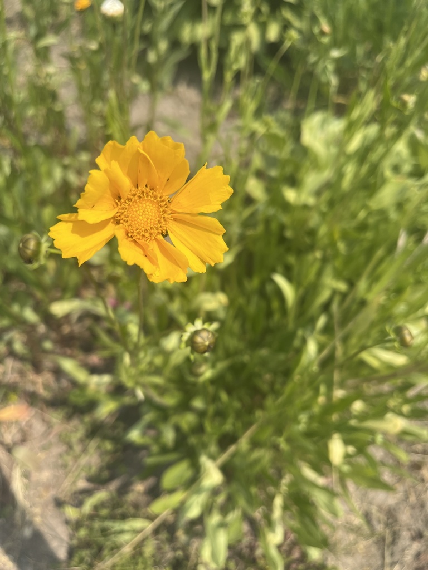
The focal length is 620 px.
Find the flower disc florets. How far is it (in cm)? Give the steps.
Position in the image: (144, 214)
Endpoints: (129, 193), (159, 235)
Size in pixels = √((159 − 129)² + (235 − 193)²) = 52 px
Actual size ≈ 1.6 cm
Distance from the camera = focal length × actual size / size in pixels = 620 × 1.6 / 52 = 19.1 cm
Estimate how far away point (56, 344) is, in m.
0.338
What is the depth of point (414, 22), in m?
0.220
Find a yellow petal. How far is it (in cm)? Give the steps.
Position in the image: (80, 236)
Endpoints: (50, 236), (113, 235)
Size in pixels = √((113 − 50)² + (236 − 235)²) = 63 px
Actual size ≈ 1.8 cm
Distance from the camera = focal length × actual size / size in pixels = 620 × 1.8 / 63 = 17.7 cm
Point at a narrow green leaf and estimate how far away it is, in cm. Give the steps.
Position in the image: (285, 288)
Endpoints: (276, 273), (293, 304)
Size in pixels = √((293 − 276)² + (304 − 273)²) = 35 px
Actual size ≈ 1.6 cm
Distance from the camera = focal length × actual size / size in pixels = 620 × 1.6 / 35 = 28.3 cm
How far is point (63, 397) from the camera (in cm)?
32.8
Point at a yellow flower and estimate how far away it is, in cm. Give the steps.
Position in the image: (148, 211)
Endpoints: (59, 216), (218, 209)
Size in pixels = √((218 − 59)² + (216 − 209)²) = 159 px
Actual size ≈ 4.8 cm
Distance from the camera = focal length × actual size / size in pixels = 620 × 4.8 / 159 = 18.7 cm
